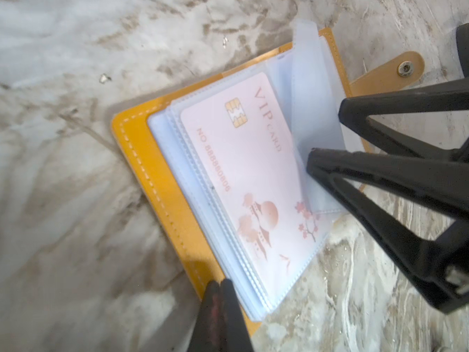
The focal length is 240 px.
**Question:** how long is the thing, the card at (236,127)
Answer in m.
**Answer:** That's around 0.087 m.

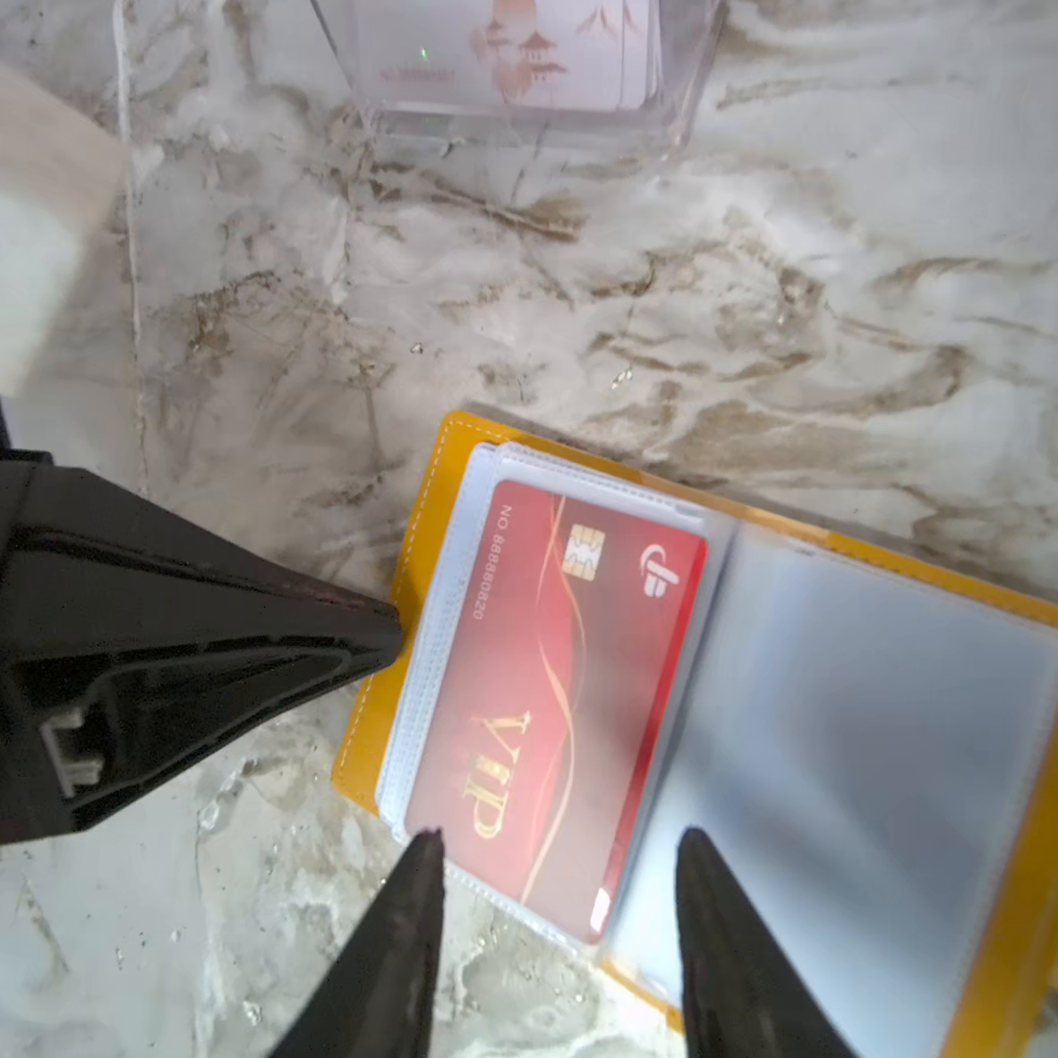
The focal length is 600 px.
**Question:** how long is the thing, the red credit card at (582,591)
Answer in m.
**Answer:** That's around 0.085 m.

